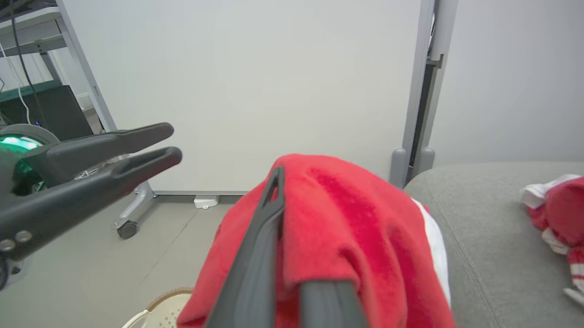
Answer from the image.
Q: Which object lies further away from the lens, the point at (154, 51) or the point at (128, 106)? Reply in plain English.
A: The point at (128, 106) is deeper.
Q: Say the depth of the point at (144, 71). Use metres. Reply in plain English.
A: 0.654 m, roughly.
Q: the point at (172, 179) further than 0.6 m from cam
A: yes
